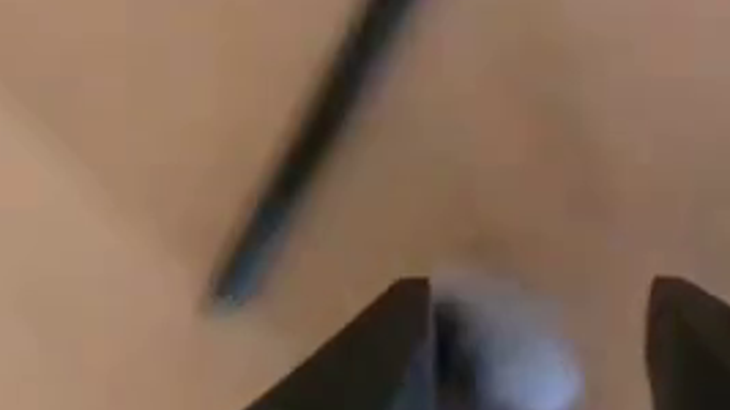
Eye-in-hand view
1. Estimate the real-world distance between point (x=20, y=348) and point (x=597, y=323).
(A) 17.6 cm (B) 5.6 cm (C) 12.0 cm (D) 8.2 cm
(D) 8.2 cm
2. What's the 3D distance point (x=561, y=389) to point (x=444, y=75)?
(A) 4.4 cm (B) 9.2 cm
(A) 4.4 cm
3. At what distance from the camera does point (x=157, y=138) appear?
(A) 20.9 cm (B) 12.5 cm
(B) 12.5 cm
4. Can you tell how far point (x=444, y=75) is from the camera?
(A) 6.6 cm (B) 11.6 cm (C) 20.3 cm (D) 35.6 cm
(B) 11.6 cm
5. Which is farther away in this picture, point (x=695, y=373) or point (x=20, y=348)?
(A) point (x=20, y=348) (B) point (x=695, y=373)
(A) point (x=20, y=348)
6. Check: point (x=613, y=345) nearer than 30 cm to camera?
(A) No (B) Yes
(B) Yes
